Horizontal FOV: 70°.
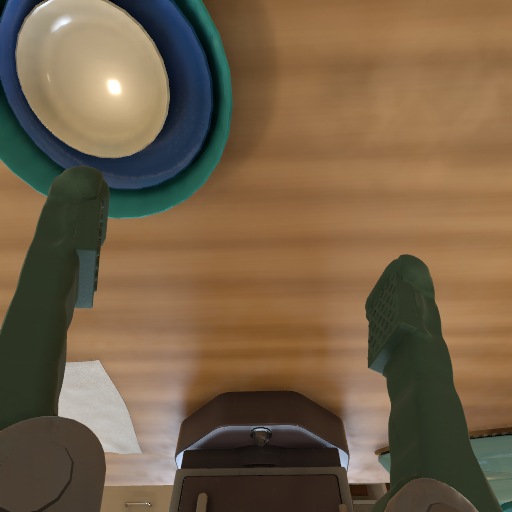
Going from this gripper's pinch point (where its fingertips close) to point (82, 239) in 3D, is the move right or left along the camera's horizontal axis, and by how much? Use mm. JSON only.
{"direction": "left", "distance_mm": 42}

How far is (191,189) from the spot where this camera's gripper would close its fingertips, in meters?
0.136

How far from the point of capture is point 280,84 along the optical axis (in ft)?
0.870

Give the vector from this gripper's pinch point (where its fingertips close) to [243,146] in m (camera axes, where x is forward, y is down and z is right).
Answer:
(0.155, -0.083, -0.008)

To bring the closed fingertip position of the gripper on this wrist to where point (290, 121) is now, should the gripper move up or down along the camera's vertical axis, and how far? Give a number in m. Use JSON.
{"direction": "up", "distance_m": 0.099}

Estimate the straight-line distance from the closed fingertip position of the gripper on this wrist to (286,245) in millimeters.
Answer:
207

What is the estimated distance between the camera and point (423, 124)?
27.9 cm

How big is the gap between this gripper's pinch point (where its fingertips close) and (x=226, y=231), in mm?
200

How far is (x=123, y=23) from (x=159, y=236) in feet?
0.548

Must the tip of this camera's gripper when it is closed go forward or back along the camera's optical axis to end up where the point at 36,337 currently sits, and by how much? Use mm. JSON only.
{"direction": "back", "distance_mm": 68}

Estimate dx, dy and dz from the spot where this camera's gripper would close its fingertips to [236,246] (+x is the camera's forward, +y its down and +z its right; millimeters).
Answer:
(206, -5, -16)

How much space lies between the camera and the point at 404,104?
0.891ft

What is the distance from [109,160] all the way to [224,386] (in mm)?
301

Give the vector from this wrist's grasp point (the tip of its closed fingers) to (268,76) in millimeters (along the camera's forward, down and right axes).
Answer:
(127, -125, 11)

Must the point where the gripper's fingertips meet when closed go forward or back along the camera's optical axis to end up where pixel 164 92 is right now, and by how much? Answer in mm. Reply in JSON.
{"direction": "forward", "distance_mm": 112}

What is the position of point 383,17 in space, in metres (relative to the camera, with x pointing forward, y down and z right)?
(0.242, -0.158, 0.085)

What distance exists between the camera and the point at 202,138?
258 mm

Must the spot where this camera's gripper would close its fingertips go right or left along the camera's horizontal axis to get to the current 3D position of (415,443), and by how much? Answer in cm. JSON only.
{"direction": "right", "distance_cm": 3.7}

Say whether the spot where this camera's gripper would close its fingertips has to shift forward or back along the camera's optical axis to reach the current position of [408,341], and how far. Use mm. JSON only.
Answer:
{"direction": "back", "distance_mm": 30}

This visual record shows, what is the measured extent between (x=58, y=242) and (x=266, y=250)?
0.260m
